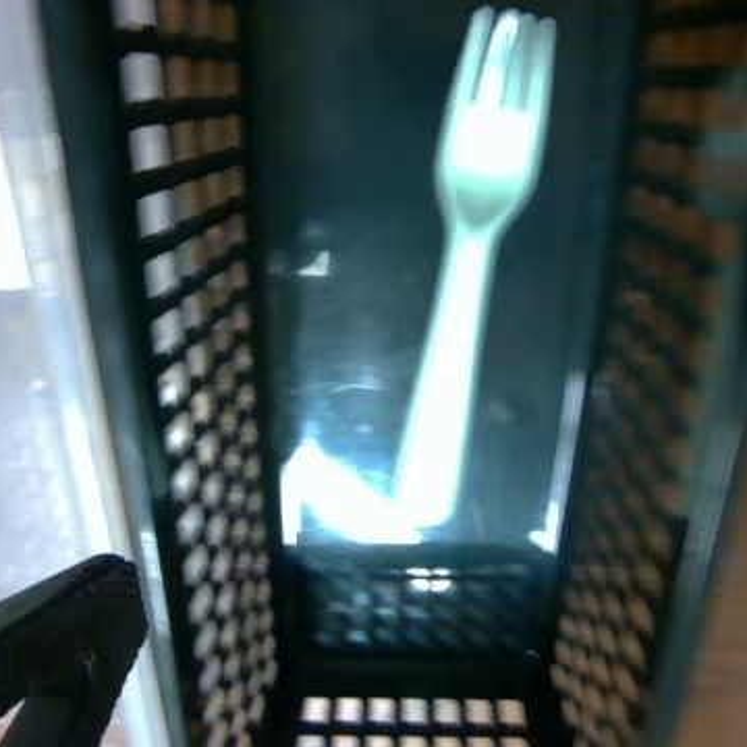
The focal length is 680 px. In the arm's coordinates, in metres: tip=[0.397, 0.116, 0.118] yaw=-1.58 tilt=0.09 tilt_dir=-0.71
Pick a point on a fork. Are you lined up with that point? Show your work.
Fork: at (494, 123)
Spot straight below the gripper: (428, 339)
Offset right in the picture ≈ 0.019 m
Offset up in the picture ≈ 0.064 m
Picture right, in the arm's axes = (cos(yaw), sin(yaw)) = (cos(-1.58), sin(-1.58)) = (-0.009, -1.000)
Picture up, in the arm's axes = (-sin(yaw), cos(yaw)) = (1.000, -0.009)
Move = offset right × picture right + offset up × picture up = 0.019 × (-0.009, -1.000) + 0.064 × (1.000, -0.009) = (0.064, -0.020) m
Goal = tip + move = (0.397, 0.116) + (0.064, -0.020) = (0.461, 0.096) m
Length of the move = √(0.064² + (-0.020)²) = 0.067 m
Lined up (within 0.02 m)? 0.067 ≥ 0.02, so no
